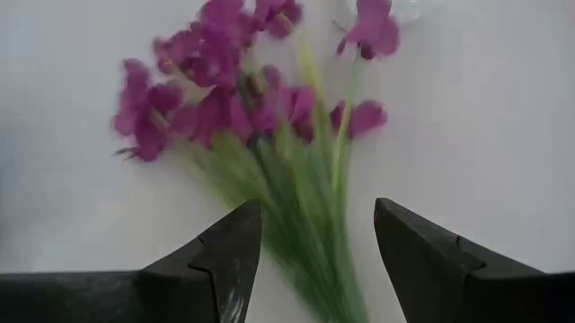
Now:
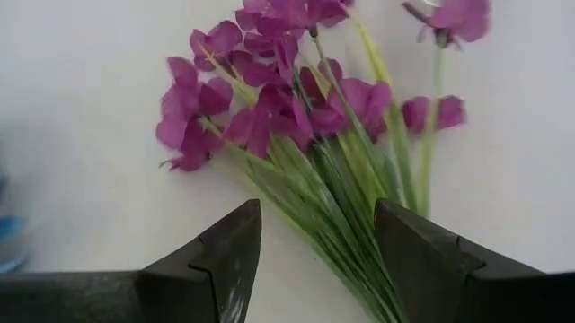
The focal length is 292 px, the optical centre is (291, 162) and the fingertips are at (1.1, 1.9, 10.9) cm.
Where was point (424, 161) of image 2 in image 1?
[344, 156]
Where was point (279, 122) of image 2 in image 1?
[225, 118]
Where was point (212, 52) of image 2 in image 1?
[171, 57]
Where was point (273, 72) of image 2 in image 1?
[217, 78]
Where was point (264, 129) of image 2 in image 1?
[210, 124]
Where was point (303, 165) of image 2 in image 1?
[244, 157]
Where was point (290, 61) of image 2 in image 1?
[233, 67]
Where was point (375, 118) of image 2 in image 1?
[302, 118]
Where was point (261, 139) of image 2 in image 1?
[207, 132]
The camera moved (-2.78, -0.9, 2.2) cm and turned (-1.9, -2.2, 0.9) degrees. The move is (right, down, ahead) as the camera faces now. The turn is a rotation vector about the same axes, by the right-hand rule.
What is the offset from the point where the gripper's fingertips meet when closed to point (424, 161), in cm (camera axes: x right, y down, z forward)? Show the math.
Same point in image 1: (344, 156)
Lens distortion: small
Corrected for the turn = (344, 156) rotated by (1.9, 2.2, -0.9) degrees = (356, 145)
Disparity in x = 356 - 424 = -68 px
Pixels from centre = 356 - 291 = 65 px
Depth = (focal length · move right - pixels from centre · move ahead) / disparity = (292 · (-2.78) - 65 · 2.2) / (-68) = (-811.76 - 143) / (-68) = -954.76 / (-68) = 14.0 cm
Right of the camera = (x - centre x) · depth / focal length = (424 - 291) · 14.0 / 292 = 6.4 cm
Down from the camera = (y - centre y) · depth / focal length = (161 - 162) · 14.0 / 292 = 0.0 cm
Offset = (right, down, depth) - fingertips = (6.4, 0.0, 14.0) - (1.1, 1.9, 10.9) = (5.3, -1.9, 3.1) cm
Between the fingers? no
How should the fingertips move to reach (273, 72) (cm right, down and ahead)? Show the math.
Same point in image 1: (217, 78)
Lens distortion: small
Corrected for the turn = (217, 78) rotated by (1.9, 2.2, -0.9) degrees = (227, 69)
Disparity in x = 227 - 273 = -46 px
Pixels from centre = 227 - 291 = -64 px
Depth = (focal length · move right - pixels from centre · move ahead) / disparity = (292 · (-2.78) - (-64) · 2.2) / (-46) = (-811.76 - (-140.8)) / (-46) = -670.96 / (-46) = 14.6 cm
Right of the camera = (x - centre x) · depth / focal length = (273 - 291) · 14.6 / 292 = -0.9 cm
Down from the camera = (y - centre y) · depth / focal length = (72 - 162) · 14.6 / 292 = -4.5 cm
Offset = (right, down, depth) - fingertips = (-0.9, -4.5, 14.6) - (1.1, 1.9, 10.9) = (-2.0, -6.4, 3.7) cm
Between the fingers? no
